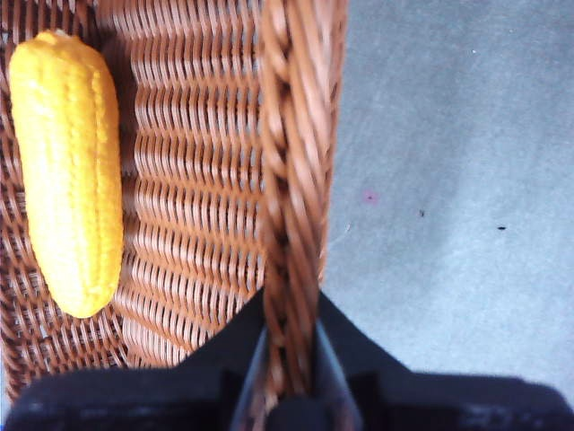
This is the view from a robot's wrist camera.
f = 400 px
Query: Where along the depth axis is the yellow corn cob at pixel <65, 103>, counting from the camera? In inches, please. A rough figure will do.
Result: 7 inches
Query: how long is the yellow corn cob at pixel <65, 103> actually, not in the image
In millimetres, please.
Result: 135 millimetres
